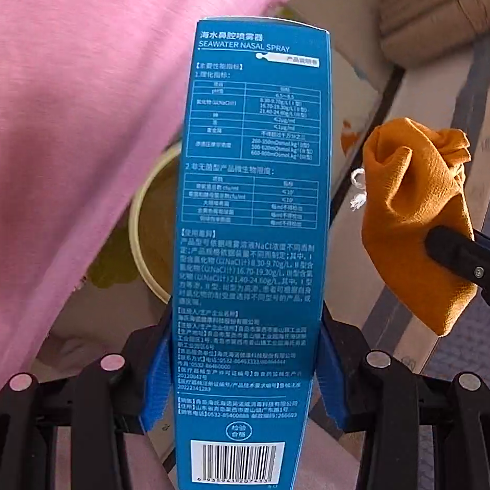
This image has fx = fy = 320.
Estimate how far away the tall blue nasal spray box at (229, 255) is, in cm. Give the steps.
True size ~ 4.7 cm
Edge pixels: (173, 251), (325, 263)
Size in the image = sqrt((325 - 173)**2 + (263 - 251)**2) = 152 px
Depth = focal length * true size / size in the image = 320 * 4.7 / 152 = 9.9 cm
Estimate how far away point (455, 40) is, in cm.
59.7
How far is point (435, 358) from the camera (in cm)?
33.0
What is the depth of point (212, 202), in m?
0.097
